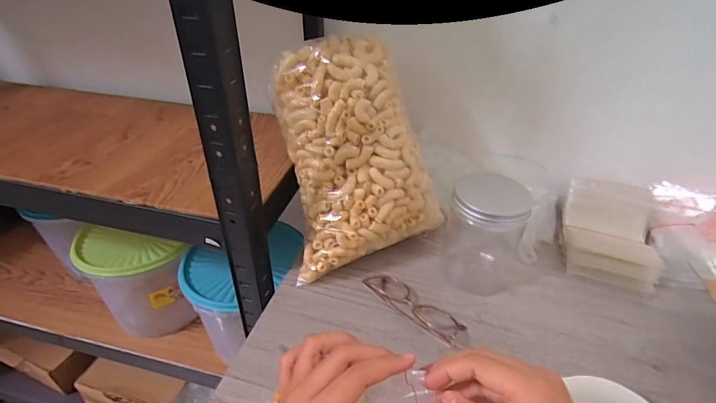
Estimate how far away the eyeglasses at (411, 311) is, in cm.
47.9
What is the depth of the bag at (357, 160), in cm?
52.6
